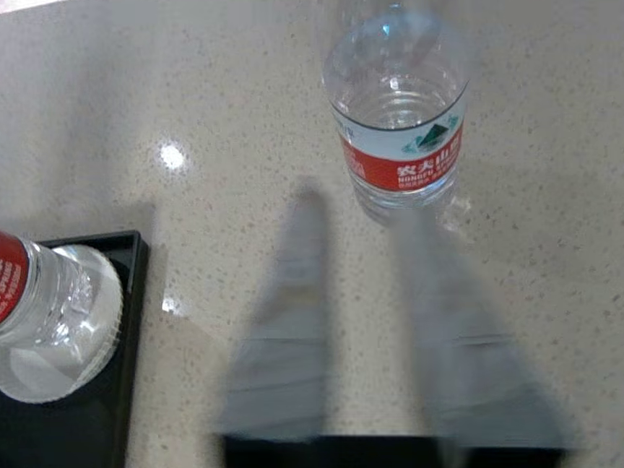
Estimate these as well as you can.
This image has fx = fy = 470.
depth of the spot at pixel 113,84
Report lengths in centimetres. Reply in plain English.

The spot at pixel 113,84 is at a depth of 39.1 cm.

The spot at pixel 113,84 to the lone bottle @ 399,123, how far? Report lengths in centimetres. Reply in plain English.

distance from the spot at pixel 113,84 to the lone bottle @ 399,123 is roughly 28.8 cm

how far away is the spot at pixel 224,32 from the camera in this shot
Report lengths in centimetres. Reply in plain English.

Looking through the camera, the spot at pixel 224,32 is about 38.3 cm away.

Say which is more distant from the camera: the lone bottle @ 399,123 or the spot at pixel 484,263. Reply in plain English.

Looking at the lone bottle @ 399,123 and the spot at pixel 484,263, the one further back is the spot at pixel 484,263.

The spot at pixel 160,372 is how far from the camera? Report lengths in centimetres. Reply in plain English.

The distance between the lens and the spot at pixel 160,372 is 28.8 cm.

